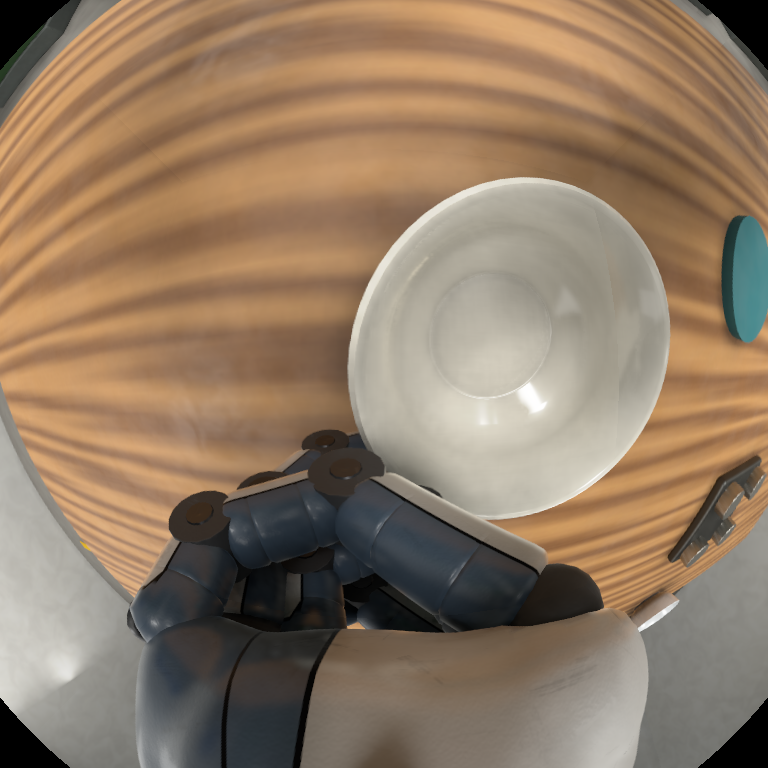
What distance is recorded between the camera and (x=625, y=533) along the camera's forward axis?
0.682ft

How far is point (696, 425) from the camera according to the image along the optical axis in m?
0.159

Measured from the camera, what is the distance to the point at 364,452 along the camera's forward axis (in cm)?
7.0

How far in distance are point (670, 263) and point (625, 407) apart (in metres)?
0.116

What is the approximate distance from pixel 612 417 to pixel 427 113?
15.9 centimetres

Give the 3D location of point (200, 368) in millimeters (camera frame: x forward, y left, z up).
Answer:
(147, 104, 9)

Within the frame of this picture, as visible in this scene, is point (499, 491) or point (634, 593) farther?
point (634, 593)

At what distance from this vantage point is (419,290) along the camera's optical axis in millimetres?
114

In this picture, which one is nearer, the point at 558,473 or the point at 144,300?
the point at 558,473

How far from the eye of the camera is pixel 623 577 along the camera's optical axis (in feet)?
0.831

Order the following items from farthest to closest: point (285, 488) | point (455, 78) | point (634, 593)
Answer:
point (634, 593) > point (455, 78) > point (285, 488)

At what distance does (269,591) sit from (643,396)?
0.466ft

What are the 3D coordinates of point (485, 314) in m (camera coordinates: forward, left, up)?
(0.127, -0.046, 0.031)

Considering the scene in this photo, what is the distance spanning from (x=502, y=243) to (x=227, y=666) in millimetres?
140

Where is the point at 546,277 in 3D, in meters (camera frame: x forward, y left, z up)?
(0.113, -0.072, 0.047)

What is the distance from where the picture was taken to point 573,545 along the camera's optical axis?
0.680 feet

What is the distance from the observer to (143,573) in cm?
27.2

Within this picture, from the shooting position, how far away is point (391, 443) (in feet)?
0.329

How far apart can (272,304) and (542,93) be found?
0.595 ft

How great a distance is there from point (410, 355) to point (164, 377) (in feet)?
0.488

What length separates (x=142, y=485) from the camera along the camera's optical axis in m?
0.190

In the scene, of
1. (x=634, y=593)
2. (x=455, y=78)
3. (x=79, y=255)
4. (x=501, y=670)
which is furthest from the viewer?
(x=634, y=593)

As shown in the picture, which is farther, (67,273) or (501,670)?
(67,273)
